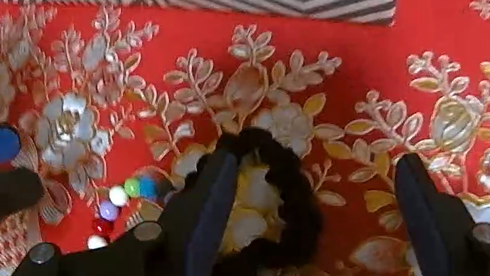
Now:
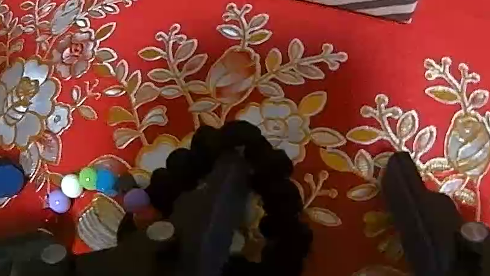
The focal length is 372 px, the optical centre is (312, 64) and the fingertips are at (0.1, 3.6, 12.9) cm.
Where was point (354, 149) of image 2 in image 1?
[352, 140]
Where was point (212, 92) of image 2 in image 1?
[230, 104]
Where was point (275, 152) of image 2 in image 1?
[285, 150]
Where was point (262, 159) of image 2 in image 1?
[275, 157]
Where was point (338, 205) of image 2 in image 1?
[341, 187]
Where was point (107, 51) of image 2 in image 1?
[137, 79]
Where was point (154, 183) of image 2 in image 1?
[187, 185]
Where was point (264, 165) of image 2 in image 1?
[277, 162]
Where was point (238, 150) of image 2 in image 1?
[254, 151]
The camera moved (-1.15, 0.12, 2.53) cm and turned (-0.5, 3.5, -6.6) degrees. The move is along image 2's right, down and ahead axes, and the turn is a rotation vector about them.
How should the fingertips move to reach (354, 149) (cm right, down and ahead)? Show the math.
In image 1: (352, 140)
Lens distortion: small
With the camera's turn undone = (352, 140) rotated by (0.5, -3.5, 6.6) degrees = (320, 139)
Shift in x = 320 - 354 = -34 px
Pixels from centre = 320 - 312 = 8 px
Depth = (focal length · move right - pixels from centre · move ahead) / shift = (372 · (-1.15) - 8 · 2.53) / (-34) = (-427.8 - 20.24) / (-34) = -448.04 / (-34) = 13.2 cm
Right of the camera = (x - centre x) · depth / focal length = (354 - 312) · 13.2 / 372 = 1.5 cm
Down from the camera = (y - centre y) · depth / focal length = (149 - 64) · 13.2 / 372 = 3.0 cm
Offset = (right, down, depth) - fingertips = (1.5, 3.0, 13.2) - (0.1, 3.6, 12.9) = (1.4, -0.6, 0.3) cm
Between the fingers? yes
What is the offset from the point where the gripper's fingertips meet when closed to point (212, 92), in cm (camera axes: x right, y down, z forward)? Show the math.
In image 1: (230, 104)
Lens distortion: small
With the camera's turn undone = (230, 104) rotated by (0.5, -3.5, 6.6) degrees = (202, 90)
Shift in x = 202 - 212 = -10 px
Pixels from centre = 202 - 312 = -110 px
Depth = (focal length · move right - pixels from centre · move ahead) / shift = (372 · (-1.15) - (-110) · 2.53) / (-10) = (-427.8 - (-278.3)) / (-10) = -149.5 / (-10) = 14.9 cm
Right of the camera = (x - centre x) · depth / focal length = (212 - 312) · 14.9 / 372 = -4.0 cm
Down from the camera = (y - centre y) · depth / focal length = (92 - 64) · 14.9 / 372 = 1.1 cm
Offset = (right, down, depth) - fingertips = (-4.0, 1.1, 14.9) - (0.1, 3.6, 12.9) = (-4.1, -2.5, 2.0) cm
Between the fingers? no
